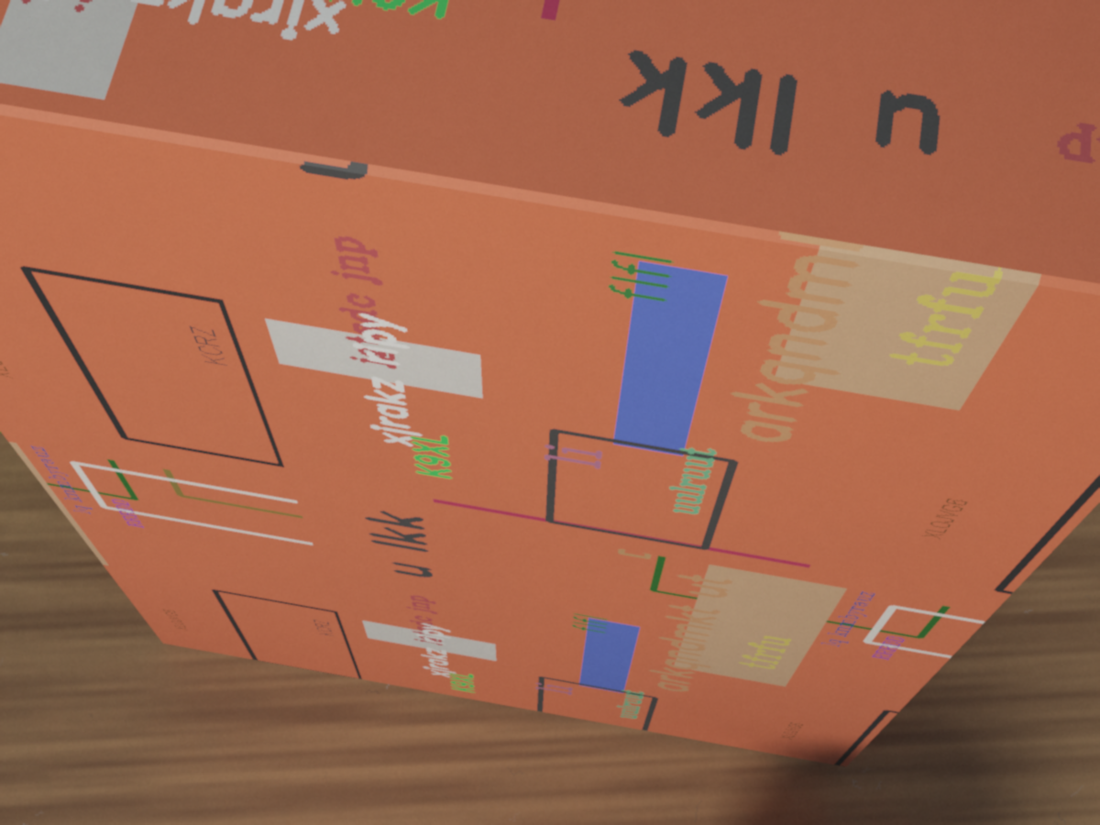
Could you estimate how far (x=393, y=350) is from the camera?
19.8 cm

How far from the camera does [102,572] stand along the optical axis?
37.4cm

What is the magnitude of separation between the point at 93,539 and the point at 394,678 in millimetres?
85

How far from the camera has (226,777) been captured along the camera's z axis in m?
0.36

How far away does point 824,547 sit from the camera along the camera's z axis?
9.22 inches

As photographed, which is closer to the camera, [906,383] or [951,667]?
[906,383]

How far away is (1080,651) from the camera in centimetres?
37.1

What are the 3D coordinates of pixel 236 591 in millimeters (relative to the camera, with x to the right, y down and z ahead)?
(-61, 35, 315)

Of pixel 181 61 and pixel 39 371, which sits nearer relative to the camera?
pixel 181 61

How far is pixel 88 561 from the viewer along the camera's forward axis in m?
0.38

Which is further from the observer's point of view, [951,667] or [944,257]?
[951,667]

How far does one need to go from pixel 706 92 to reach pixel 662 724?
0.21 m

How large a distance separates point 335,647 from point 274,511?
84mm

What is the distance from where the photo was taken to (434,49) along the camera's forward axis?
166mm

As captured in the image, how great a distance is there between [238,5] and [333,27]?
0.034ft

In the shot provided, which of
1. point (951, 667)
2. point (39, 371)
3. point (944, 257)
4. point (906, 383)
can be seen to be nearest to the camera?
point (944, 257)

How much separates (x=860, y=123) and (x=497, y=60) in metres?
0.04

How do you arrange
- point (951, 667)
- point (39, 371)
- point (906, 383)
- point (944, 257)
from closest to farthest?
point (944, 257) → point (906, 383) → point (39, 371) → point (951, 667)

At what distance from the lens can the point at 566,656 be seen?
12.41 inches

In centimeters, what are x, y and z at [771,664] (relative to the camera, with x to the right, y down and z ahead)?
(4.0, 4.6, 29.4)

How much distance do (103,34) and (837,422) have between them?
3.70 inches

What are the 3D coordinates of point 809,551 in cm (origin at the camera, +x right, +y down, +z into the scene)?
(3.8, 2.0, 23.7)

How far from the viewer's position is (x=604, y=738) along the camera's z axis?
361 mm
